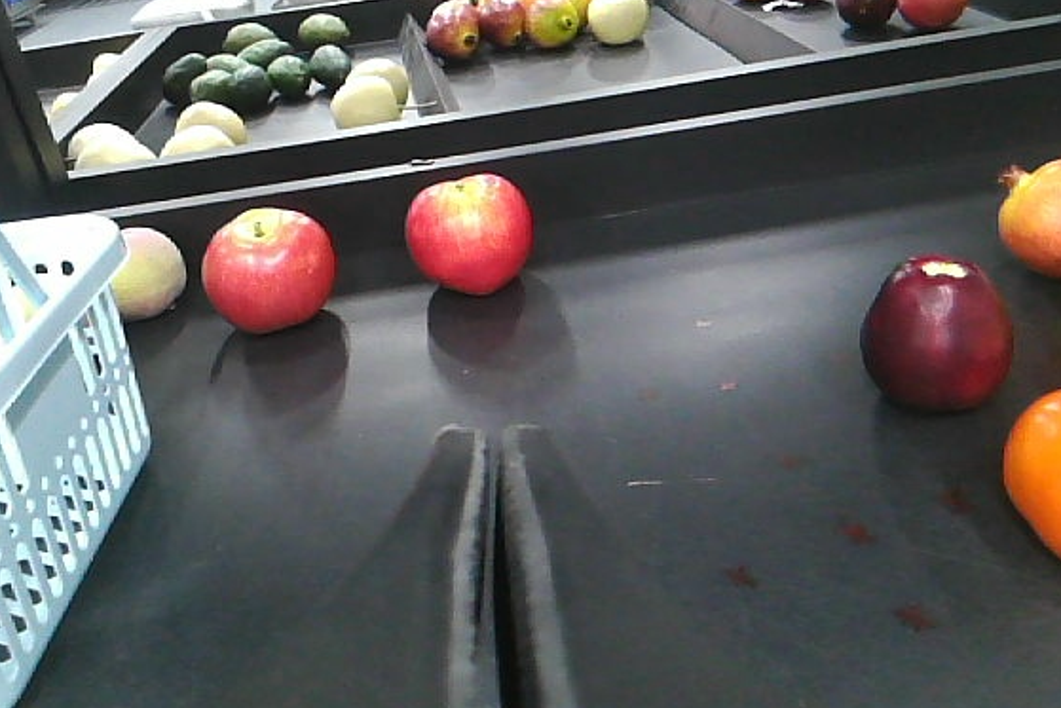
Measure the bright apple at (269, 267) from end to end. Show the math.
Physical size ≈ 9.8 cm
Endpoints: (206, 289), (332, 247)
Size in pixels = √((332 − 206)² + (289 − 247)²) = 133 px
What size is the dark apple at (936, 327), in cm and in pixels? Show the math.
Physical size ≈ 8.6 cm
Endpoints: (936, 255), (936, 410)
Size in pixels = 410 − 255 = 155 px
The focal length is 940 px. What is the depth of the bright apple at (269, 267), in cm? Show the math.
Depth = focal length × physical size / size in pixels = 940 × 9.8 / 133 = 69.3 cm
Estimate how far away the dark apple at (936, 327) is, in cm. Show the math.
Depth = focal length × physical size / size in pixels = 940 × 8.6 / 155 = 52.2 cm
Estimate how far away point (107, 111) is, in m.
1.204
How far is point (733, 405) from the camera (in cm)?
57.0
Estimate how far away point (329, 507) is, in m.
0.539
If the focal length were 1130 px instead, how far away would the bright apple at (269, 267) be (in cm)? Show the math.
Depth = focal length × physical size / size in pixels = 1130 × 9.8 / 133 = 83.3 cm
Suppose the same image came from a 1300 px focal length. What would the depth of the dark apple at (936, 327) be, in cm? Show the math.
Depth = focal length × physical size / size in pixels = 1300 × 8.6 / 155 = 72.1 cm
